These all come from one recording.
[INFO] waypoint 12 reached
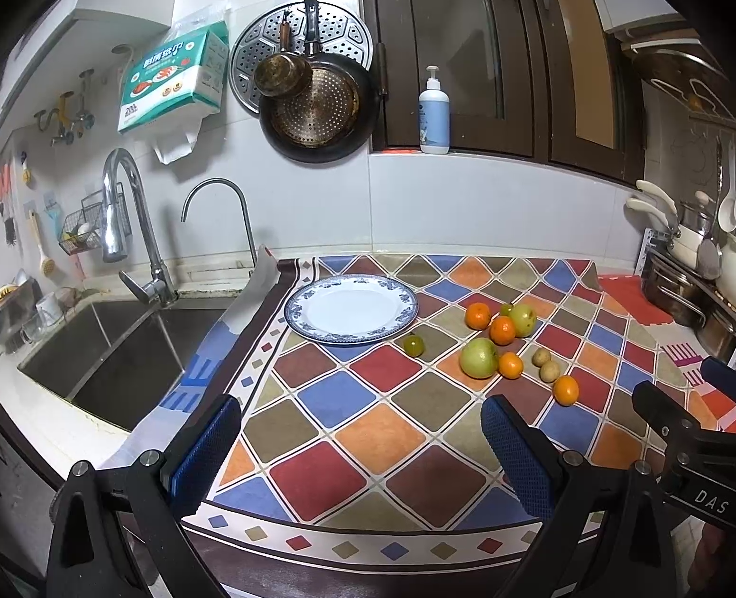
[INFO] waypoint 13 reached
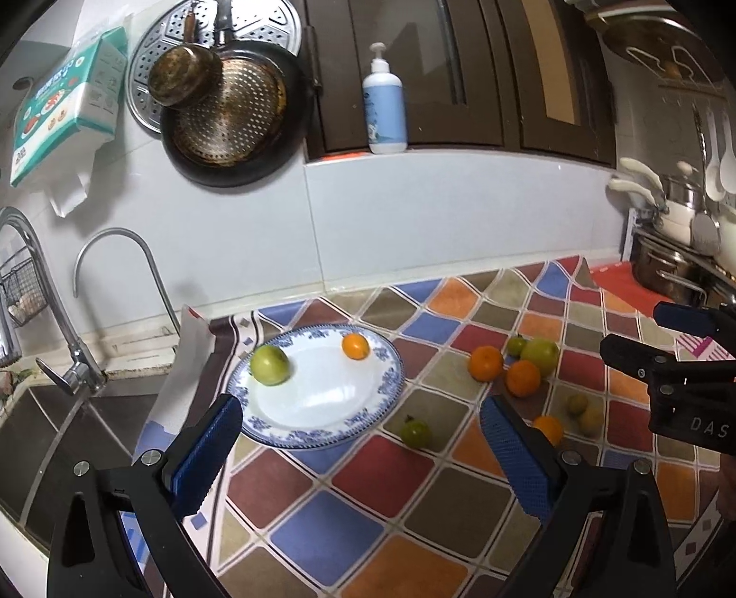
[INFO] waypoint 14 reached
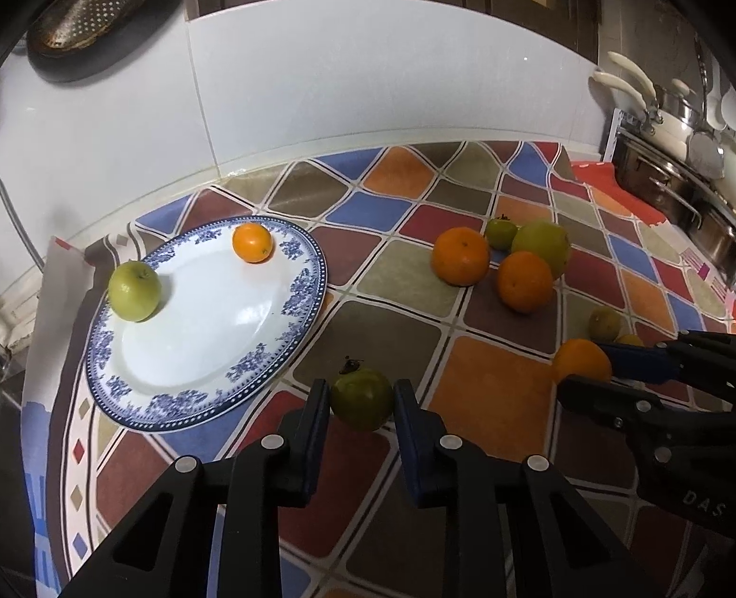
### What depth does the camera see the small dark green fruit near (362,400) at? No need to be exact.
11 centimetres

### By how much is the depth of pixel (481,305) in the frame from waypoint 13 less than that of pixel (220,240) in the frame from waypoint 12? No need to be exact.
15 centimetres

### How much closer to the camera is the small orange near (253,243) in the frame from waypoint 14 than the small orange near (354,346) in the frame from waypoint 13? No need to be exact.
14 centimetres

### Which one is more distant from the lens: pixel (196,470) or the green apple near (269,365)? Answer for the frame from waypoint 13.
the green apple near (269,365)

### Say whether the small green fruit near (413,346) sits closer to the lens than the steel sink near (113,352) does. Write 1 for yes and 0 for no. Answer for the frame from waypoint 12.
1

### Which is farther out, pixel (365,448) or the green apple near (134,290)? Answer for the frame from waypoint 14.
the green apple near (134,290)

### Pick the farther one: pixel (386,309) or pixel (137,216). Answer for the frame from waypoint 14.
pixel (137,216)

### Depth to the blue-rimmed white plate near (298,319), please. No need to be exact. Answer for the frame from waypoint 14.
17 centimetres

